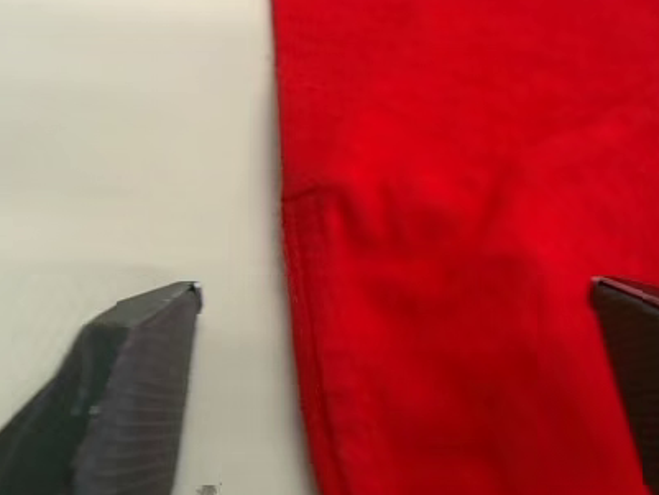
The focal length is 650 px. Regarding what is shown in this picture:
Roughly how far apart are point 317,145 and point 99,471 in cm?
8.0

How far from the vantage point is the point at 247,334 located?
4.27 inches

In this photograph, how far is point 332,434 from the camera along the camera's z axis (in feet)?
0.321

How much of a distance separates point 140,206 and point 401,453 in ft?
0.218

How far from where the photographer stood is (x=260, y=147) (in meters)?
0.130

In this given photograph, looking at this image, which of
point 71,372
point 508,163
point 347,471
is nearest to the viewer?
point 71,372

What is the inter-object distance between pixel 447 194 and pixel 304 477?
5.8cm

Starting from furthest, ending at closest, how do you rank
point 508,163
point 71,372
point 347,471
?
point 508,163, point 347,471, point 71,372

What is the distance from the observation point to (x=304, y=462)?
3.84 inches

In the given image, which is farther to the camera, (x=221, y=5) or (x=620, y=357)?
(x=221, y=5)

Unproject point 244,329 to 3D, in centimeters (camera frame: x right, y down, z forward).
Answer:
(-1.4, 1.4, 10.9)

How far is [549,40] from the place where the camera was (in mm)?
158

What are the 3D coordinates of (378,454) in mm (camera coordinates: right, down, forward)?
(7, 30, 95)

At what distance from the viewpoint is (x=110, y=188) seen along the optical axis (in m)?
0.125

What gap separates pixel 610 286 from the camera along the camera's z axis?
0.298 ft

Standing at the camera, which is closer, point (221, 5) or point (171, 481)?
point (171, 481)

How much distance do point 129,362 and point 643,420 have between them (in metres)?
0.064

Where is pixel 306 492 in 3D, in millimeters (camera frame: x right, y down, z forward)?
(-3, 36, 95)

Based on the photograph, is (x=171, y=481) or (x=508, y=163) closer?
(x=171, y=481)

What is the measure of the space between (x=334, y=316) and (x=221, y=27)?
0.079 meters

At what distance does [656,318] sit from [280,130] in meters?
0.080

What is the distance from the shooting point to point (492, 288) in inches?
4.32

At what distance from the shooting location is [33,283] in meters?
0.115
